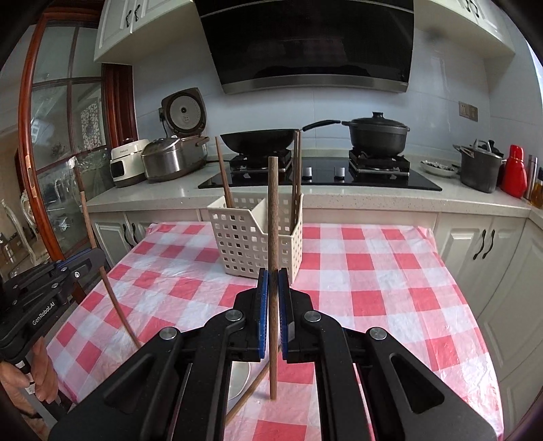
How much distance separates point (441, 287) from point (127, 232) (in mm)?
1059

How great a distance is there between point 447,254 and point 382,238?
34.4cm

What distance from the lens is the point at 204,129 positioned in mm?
1063

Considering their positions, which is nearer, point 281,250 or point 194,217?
point 281,250

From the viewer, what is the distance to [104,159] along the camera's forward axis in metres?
1.130

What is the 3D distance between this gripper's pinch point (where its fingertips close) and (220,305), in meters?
0.247

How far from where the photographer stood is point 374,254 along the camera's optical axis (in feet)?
1.376

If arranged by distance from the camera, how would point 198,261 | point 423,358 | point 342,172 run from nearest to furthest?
point 423,358 → point 198,261 → point 342,172

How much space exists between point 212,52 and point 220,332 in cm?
104.4

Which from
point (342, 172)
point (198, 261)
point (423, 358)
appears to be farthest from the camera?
point (342, 172)

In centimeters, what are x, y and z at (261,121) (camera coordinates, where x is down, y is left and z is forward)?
(-53.3, 5.7, 99.7)

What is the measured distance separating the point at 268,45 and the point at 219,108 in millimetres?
454

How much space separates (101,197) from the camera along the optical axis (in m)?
0.803

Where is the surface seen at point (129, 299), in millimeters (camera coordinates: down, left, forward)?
(155, 297, 339)

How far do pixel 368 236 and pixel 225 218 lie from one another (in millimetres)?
353

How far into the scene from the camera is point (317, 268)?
1.324 feet

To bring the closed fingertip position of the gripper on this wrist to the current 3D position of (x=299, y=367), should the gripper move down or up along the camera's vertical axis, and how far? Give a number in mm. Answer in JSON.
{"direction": "down", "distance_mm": 149}

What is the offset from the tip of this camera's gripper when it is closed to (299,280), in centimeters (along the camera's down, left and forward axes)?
(6.8, -4.9, 24.7)

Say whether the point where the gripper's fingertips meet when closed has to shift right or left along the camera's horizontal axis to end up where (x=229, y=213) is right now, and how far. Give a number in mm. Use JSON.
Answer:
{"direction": "left", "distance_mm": 70}

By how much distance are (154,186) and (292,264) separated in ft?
2.432

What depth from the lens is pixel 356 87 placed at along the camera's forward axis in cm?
82.1

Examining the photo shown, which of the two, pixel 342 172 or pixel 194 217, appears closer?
pixel 342 172

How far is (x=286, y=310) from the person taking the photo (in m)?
0.079

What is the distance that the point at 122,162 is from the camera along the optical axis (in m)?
0.819

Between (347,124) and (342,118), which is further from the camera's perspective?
(342,118)

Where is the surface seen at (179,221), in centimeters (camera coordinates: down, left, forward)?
(-1.1, 31.1, 65.4)

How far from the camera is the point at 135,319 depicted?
295mm
